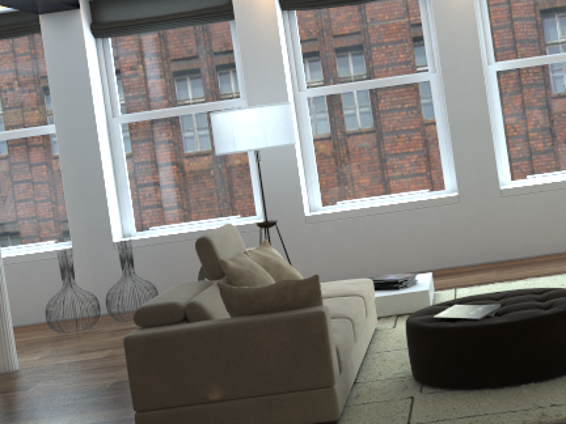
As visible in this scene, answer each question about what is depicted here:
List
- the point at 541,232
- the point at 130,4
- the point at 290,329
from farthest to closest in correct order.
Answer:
1. the point at 130,4
2. the point at 541,232
3. the point at 290,329

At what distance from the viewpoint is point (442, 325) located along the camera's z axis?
6091 millimetres

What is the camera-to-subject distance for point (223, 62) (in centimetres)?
1134

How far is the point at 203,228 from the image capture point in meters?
11.3

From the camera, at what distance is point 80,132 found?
442 inches

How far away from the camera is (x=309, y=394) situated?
574 cm

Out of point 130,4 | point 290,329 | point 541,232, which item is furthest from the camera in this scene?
point 130,4

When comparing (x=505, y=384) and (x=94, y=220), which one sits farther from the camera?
(x=94, y=220)

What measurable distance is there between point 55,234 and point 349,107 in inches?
123

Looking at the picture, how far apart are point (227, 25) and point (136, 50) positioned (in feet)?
3.00

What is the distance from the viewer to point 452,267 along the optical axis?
10.8m

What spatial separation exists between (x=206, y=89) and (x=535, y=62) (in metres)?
3.19

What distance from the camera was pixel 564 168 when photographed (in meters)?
10.9

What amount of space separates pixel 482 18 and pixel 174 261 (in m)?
3.71

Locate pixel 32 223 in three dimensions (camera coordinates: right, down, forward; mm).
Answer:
(-2414, 92, 11723)

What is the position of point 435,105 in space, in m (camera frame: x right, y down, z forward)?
(1.46, -1.02, 11.01)

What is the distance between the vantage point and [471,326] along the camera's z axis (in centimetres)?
594

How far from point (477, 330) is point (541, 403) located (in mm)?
565

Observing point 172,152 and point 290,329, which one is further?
point 172,152

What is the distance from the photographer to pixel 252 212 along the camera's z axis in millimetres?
11387

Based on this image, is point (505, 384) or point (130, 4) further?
point (130, 4)

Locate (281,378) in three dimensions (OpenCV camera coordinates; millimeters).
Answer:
(-2, 805, 5756)

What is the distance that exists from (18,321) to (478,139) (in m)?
4.67
